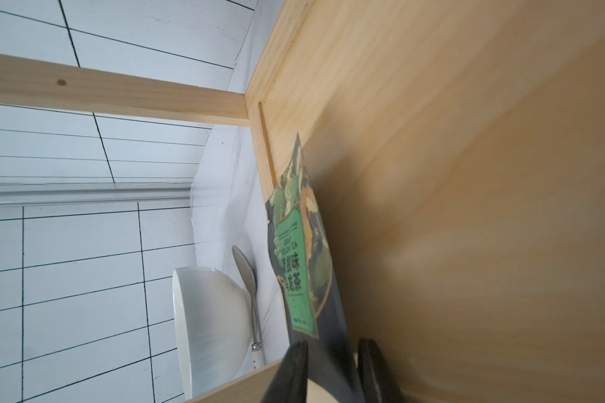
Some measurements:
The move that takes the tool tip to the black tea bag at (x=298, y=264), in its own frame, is 0.015 metres to the left, 0.018 metres up and 0.025 metres forward.
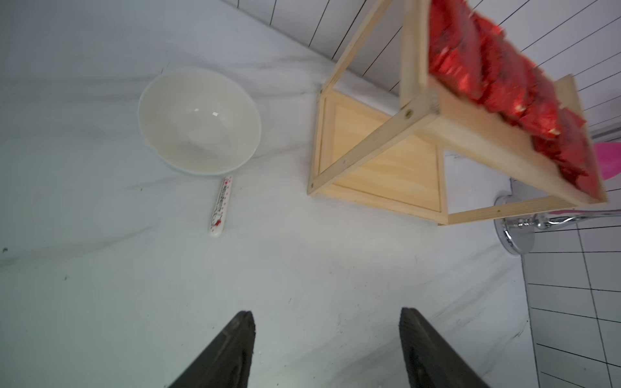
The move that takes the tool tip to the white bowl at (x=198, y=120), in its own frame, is 0.159 metres to the left, 0.041 metres up and 0.231 metres forward.
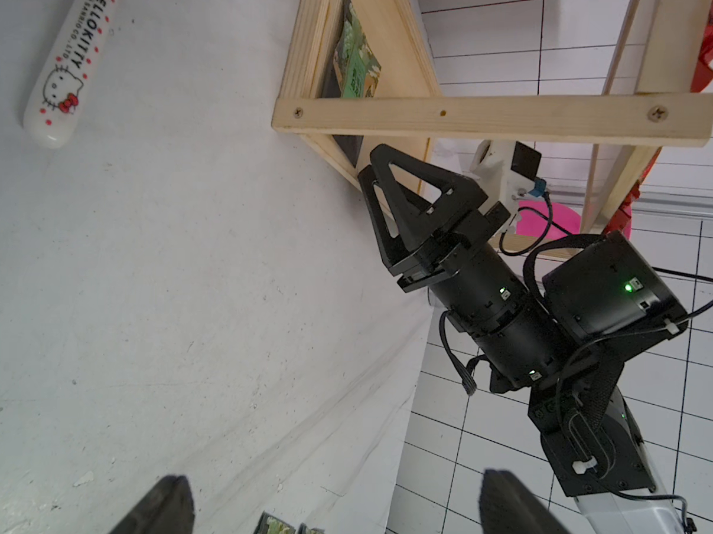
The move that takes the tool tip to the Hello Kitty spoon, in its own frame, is 0.099 metres to the left, 0.084 metres up and 0.111 metres forward.
